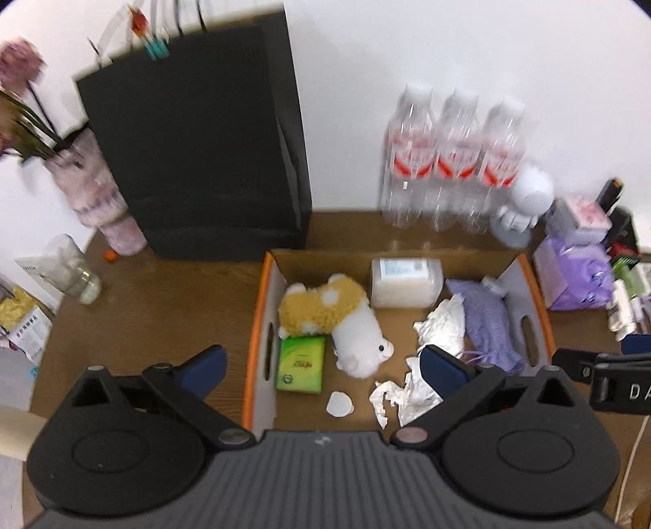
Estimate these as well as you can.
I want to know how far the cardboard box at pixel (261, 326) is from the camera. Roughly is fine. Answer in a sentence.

In camera coordinates, the cardboard box at pixel (261, 326) has a depth of 30 cm.

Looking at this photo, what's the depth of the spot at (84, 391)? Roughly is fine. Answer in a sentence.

The spot at (84, 391) lies at roughly 7 cm from the camera.

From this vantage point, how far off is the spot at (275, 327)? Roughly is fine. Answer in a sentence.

The spot at (275, 327) lies at roughly 35 cm from the camera.

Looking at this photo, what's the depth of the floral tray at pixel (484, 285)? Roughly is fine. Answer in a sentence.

I'd need a view that shows the floral tray, and this one doesn't.

